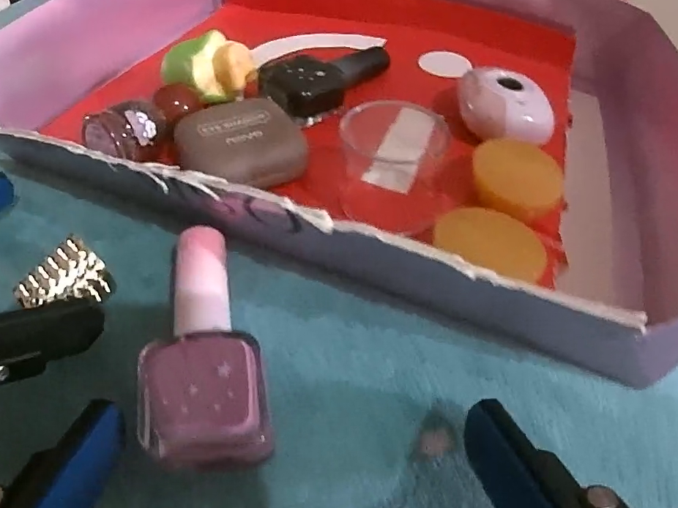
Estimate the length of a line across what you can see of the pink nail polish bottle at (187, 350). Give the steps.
True size: about 3.2 cm
Opposite edges: (139, 358), (256, 341)
Size in pixels = sqrt((256 - 139)^2 + (358 - 341)^2) = 118 px
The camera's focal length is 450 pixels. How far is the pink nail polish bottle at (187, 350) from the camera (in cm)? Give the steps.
Distance from the camera = focal length * true size / size in pixels = 450 * 3.2 / 118 = 12.2 cm
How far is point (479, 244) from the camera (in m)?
0.130
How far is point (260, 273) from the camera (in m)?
0.153
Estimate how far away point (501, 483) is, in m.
0.083
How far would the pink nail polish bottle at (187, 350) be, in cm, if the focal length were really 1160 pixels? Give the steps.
Distance from the camera = focal length * true size / size in pixels = 1160 * 3.2 / 118 = 31.5 cm
